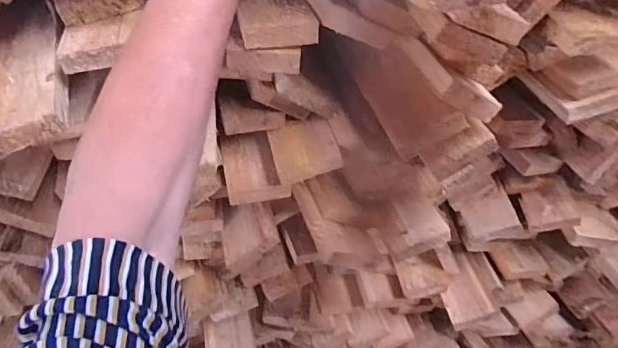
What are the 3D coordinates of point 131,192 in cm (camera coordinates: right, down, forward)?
(-8.8, 0.9, 22.8)

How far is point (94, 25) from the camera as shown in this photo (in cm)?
35.6

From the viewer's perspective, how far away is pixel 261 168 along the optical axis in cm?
46.8

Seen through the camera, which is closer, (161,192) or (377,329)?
(161,192)

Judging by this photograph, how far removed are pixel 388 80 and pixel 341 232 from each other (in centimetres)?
15.6

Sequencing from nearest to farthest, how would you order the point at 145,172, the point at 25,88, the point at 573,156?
the point at 145,172
the point at 25,88
the point at 573,156

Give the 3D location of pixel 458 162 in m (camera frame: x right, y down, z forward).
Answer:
(0.132, -0.011, 0.409)

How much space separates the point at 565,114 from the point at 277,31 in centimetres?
28.2

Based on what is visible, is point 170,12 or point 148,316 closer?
point 148,316

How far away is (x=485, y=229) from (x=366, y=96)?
0.885ft

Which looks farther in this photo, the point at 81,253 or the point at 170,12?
the point at 170,12

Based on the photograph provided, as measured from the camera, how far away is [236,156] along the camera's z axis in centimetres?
47.9

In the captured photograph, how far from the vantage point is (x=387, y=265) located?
2.243ft

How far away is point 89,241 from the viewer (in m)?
0.216

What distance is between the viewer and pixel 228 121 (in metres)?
0.453

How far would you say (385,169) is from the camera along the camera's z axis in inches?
18.14

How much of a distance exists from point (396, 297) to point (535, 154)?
26.7 cm

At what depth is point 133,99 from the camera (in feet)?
0.777

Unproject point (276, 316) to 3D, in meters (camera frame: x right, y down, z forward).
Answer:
(-0.044, 0.190, 0.628)

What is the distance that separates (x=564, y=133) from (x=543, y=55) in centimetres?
14.4

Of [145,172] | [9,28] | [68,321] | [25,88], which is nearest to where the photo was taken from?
[68,321]

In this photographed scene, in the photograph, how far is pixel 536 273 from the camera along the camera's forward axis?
67.1 centimetres

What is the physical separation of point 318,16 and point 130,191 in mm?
225
